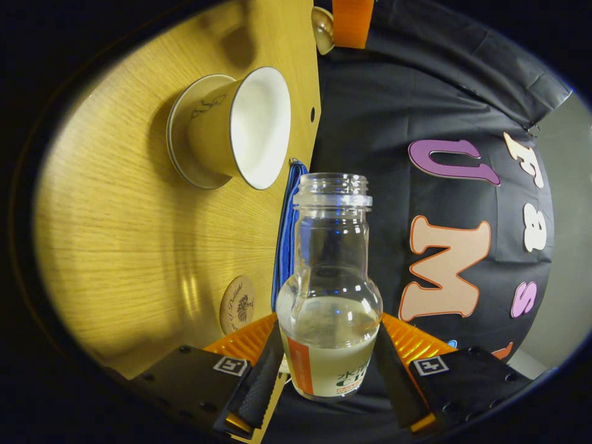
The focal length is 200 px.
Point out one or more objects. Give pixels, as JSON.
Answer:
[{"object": "water bottle", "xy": [330, 296]}, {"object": "table", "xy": [122, 234]}, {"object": "lid", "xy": [324, 29]}, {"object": "coaster", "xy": [237, 303]}, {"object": "teacup", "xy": [238, 130]}]

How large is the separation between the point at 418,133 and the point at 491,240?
532 millimetres

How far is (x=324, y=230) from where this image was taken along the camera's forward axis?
0.090 m

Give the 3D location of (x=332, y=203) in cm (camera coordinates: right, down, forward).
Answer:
(1.7, -1.0, 8.8)

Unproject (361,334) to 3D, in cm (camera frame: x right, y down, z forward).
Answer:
(3.1, 6.6, 8.2)

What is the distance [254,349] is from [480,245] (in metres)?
0.715

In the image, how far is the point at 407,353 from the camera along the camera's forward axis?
67 mm

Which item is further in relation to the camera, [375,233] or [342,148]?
[342,148]

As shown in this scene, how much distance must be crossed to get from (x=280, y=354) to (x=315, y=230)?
96 mm

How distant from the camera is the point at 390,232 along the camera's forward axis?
1.722ft

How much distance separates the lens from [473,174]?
17.69 inches

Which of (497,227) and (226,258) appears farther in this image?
(497,227)

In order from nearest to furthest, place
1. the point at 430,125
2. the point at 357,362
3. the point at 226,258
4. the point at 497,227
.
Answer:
the point at 357,362 < the point at 226,258 < the point at 497,227 < the point at 430,125

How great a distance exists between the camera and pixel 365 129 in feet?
2.023

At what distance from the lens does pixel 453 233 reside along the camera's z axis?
0.466 m

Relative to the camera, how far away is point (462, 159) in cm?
50.4

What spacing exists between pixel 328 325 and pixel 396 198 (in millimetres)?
561

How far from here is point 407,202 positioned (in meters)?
0.531
